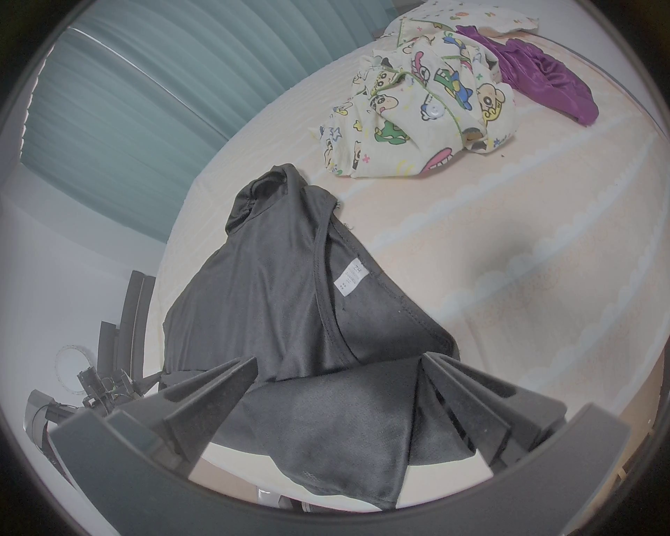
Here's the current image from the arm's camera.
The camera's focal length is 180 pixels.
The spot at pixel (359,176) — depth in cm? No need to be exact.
19
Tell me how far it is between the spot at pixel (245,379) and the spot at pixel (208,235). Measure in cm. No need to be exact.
44
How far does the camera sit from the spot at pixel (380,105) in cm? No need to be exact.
16
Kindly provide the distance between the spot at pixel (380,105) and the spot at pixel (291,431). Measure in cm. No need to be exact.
33
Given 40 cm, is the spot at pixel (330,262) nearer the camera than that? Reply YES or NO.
YES
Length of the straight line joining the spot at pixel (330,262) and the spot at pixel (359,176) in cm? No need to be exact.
11
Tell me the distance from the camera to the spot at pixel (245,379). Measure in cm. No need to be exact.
7
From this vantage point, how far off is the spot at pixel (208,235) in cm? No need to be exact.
39
